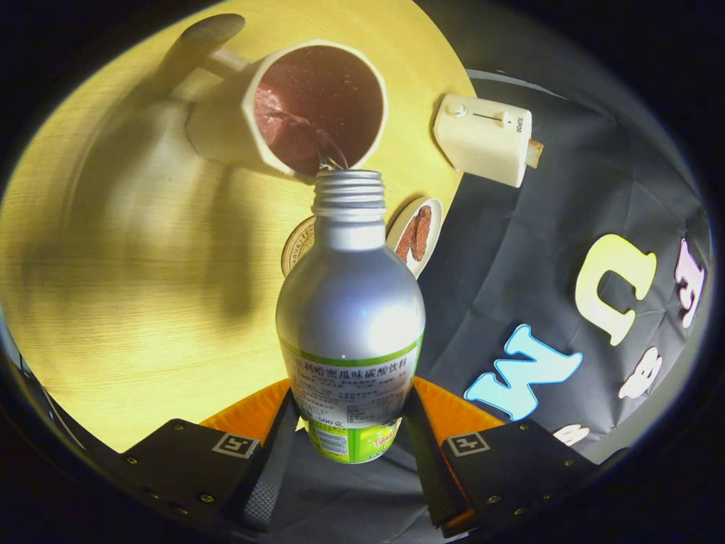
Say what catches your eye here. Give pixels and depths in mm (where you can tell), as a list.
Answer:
- cup (308, 110): 135 mm
- yellow wooden table (112, 286)
- bottle (350, 316): 77 mm

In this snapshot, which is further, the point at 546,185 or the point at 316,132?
the point at 546,185

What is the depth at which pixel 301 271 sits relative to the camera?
87 mm

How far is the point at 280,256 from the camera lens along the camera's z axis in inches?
9.16

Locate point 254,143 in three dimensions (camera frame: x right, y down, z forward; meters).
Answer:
(-0.040, -0.056, 0.075)

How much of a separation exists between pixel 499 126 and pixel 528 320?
55.7 centimetres

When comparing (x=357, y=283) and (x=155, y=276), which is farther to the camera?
(x=155, y=276)

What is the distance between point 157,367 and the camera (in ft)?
0.51

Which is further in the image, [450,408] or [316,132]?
[316,132]

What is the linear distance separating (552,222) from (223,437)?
0.79 m

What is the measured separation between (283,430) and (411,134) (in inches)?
16.54

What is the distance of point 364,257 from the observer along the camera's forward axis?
8.5cm

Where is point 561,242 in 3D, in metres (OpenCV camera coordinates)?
(0.555, -0.100, 0.518)

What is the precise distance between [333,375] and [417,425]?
0.06 meters

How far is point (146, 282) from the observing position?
0.434 ft

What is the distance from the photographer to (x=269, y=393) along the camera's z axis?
0.367ft

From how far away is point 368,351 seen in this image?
3.10 inches

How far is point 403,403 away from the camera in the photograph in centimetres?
10.9
